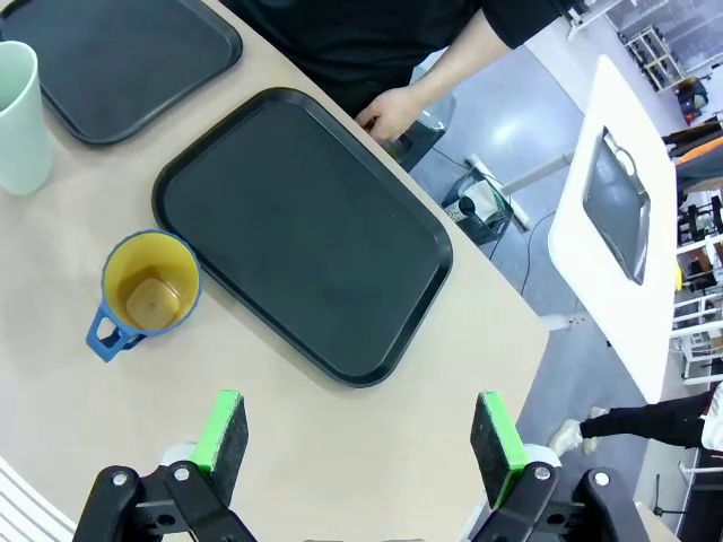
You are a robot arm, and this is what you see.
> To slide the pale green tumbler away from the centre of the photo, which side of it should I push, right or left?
right
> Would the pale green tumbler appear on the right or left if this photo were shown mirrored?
right
